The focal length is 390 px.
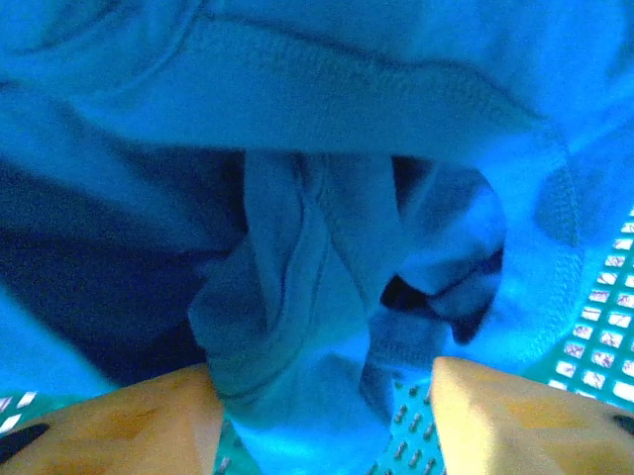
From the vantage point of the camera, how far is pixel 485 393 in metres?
0.072

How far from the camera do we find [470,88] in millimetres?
72

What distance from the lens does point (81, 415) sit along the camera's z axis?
67 millimetres

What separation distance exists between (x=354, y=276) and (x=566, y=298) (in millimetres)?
67

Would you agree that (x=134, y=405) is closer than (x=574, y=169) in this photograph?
Yes

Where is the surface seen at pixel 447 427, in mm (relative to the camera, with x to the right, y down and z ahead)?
(25, 38, 76)

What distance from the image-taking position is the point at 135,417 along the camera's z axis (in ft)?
0.235

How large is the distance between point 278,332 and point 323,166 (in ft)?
0.117

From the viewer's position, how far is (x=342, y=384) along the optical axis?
9.8cm

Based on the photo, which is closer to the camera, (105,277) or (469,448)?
(469,448)

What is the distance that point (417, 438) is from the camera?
0.623 ft

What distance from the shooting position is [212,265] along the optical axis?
102 mm

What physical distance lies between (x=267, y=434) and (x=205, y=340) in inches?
1.10

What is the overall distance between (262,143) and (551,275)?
0.300 feet

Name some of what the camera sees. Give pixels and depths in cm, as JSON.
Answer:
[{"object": "inside-out t-shirt", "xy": [327, 247], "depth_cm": 8.4}]

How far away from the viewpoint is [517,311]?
11.7 centimetres

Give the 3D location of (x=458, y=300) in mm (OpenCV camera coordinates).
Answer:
(49, 22, 136)
